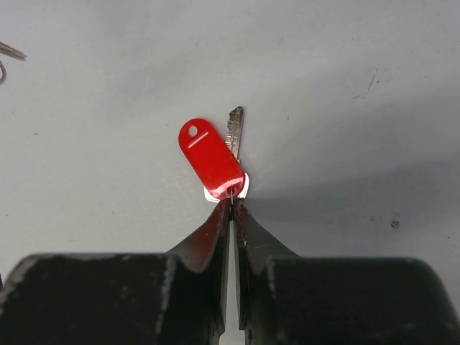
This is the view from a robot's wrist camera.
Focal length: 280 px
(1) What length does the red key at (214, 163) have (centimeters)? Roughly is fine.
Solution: Roughly 5 centimeters.
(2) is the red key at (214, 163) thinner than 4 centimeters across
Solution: Yes.
